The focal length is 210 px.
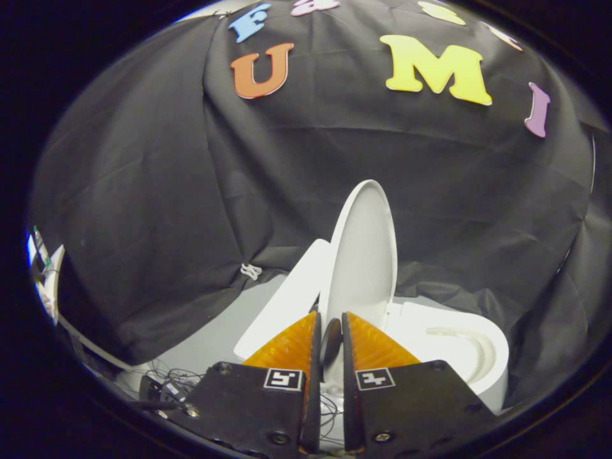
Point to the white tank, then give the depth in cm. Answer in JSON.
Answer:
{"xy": [288, 299], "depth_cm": 35.2}

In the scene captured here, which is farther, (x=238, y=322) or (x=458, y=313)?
(x=238, y=322)

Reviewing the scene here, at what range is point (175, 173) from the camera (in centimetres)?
84.0

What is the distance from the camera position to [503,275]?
24.96 inches

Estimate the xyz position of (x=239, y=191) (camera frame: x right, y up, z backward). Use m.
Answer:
(-0.375, 0.240, -1.086)

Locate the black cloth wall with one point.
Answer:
[141,211]

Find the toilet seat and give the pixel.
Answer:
(460, 348)

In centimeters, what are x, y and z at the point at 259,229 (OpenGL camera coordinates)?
(-27.6, 0.3, -118.5)

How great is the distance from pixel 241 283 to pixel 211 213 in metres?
0.49

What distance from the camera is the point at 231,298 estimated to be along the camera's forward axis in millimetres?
1041

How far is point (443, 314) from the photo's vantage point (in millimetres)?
420

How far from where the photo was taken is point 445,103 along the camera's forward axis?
460 mm

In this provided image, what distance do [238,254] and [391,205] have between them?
36.43 inches

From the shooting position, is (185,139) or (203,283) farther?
(203,283)

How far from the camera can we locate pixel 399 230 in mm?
883

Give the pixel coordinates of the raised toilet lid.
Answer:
[364, 254]

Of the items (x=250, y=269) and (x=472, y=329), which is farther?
(x=250, y=269)

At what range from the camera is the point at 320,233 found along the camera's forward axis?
3.507ft

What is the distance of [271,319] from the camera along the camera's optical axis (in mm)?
310

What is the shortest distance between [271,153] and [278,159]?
5.1 centimetres

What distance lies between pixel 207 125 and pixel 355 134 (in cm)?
78.2
